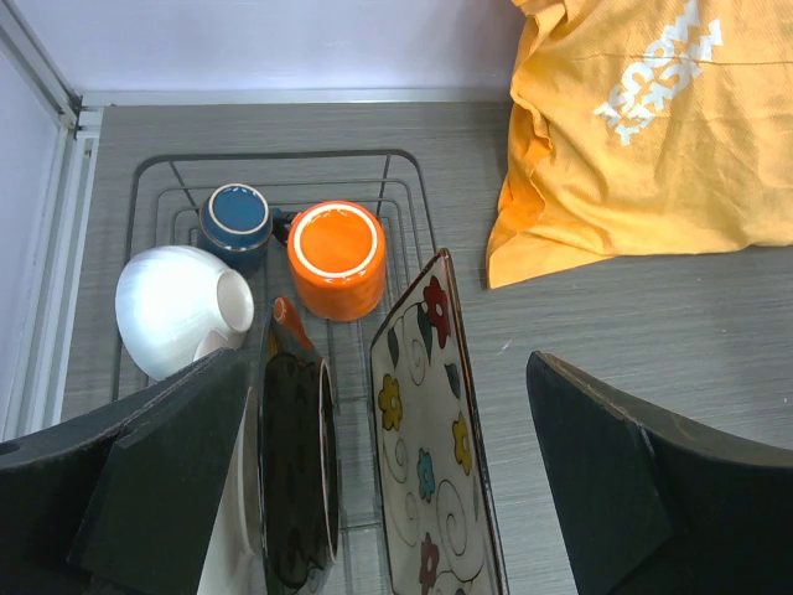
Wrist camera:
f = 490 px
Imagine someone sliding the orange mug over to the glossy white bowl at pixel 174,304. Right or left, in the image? left
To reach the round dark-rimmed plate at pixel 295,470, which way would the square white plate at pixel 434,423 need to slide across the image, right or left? left
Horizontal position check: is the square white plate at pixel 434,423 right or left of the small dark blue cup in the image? right
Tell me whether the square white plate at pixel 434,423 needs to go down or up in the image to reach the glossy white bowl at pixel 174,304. up
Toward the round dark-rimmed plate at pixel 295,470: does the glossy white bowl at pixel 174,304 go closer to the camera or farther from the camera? closer
